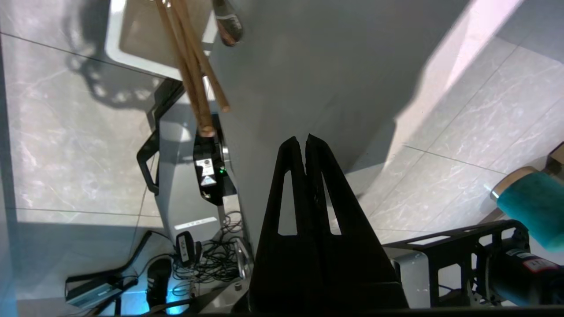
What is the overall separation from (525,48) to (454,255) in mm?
1064

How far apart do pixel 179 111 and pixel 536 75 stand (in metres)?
1.46

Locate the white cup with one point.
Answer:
(132, 57)

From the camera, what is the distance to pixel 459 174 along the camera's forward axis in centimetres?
158.5

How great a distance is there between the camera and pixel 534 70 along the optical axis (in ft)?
3.89

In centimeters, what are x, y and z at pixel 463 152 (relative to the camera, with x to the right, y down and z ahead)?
(94.4, -4.9, 146.1)

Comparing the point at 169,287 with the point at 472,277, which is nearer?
the point at 472,277

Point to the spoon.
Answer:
(227, 24)

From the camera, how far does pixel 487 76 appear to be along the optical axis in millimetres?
1133

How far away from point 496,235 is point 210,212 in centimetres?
68.6

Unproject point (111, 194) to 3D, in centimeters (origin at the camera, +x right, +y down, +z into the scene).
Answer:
(-59.7, 11.4, 101.2)

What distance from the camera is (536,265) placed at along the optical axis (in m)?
0.44

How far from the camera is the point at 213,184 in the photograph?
2.769ft

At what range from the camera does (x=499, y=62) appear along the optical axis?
1092 mm

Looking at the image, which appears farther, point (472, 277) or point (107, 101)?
point (107, 101)

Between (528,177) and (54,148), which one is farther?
(528,177)

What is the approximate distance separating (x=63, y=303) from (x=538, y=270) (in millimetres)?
1774

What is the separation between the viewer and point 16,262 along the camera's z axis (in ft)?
3.59

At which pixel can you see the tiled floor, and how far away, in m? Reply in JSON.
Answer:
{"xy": [65, 145], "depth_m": 0.838}

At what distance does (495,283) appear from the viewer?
0.48 m

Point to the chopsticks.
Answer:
[193,74]
